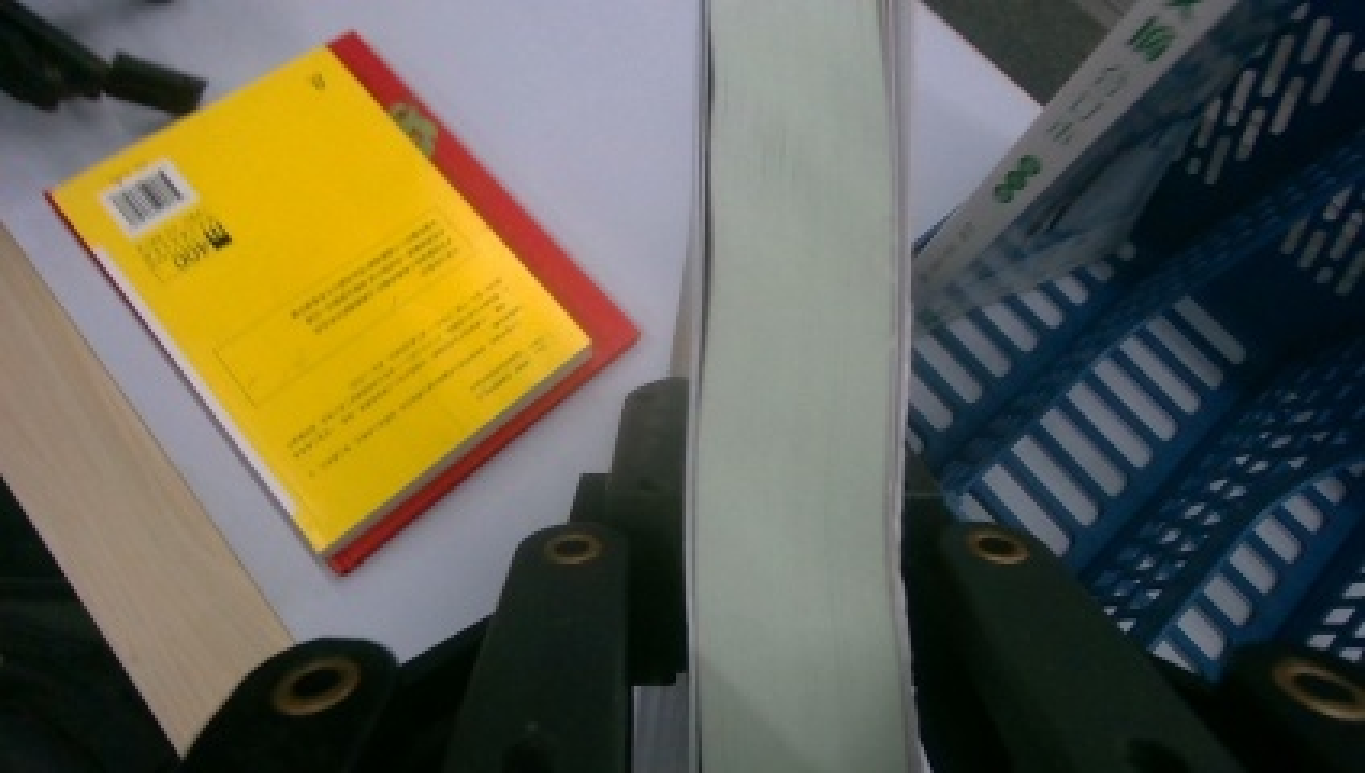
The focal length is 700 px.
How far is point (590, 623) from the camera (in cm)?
6.1
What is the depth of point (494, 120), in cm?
39.2
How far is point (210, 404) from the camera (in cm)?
29.7
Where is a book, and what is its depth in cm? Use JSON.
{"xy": [378, 320], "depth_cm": 31.5}
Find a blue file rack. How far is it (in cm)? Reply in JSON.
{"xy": [1141, 397], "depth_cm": 37.3}
